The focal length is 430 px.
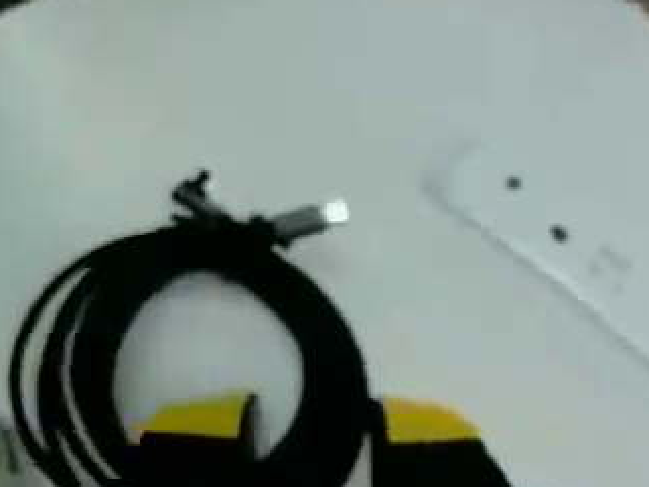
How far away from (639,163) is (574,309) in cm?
13.9

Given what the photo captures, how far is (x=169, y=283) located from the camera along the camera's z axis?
15.0cm

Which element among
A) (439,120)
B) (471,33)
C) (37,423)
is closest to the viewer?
(37,423)

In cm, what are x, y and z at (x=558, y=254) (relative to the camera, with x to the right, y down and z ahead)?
(10.5, 0.7, 17.3)

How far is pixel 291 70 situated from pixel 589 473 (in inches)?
10.13

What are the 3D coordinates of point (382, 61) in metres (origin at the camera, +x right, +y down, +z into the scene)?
(0.038, -0.117, 0.260)

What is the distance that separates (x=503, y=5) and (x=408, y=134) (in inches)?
10.39

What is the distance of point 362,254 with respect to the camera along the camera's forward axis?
0.168m

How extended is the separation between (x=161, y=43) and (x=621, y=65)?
398 mm

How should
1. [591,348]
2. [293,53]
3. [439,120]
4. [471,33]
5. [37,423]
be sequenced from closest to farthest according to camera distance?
[37,423] → [591,348] → [439,120] → [293,53] → [471,33]

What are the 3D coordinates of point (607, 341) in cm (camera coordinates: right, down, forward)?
(11.6, 4.3, 14.7)

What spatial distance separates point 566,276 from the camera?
0.166m

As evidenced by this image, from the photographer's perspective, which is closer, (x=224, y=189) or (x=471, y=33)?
(x=224, y=189)

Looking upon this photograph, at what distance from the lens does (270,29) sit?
28.3 centimetres

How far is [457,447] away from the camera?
8.5cm

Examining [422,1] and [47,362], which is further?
[422,1]

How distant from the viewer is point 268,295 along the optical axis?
14.6 cm

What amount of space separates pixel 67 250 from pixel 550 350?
0.651 feet

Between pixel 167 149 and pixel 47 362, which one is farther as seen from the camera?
pixel 167 149

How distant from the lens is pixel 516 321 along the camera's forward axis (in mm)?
153

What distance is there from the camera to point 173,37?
0.274 metres

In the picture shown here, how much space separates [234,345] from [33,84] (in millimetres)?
246

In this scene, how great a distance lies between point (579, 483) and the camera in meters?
0.114
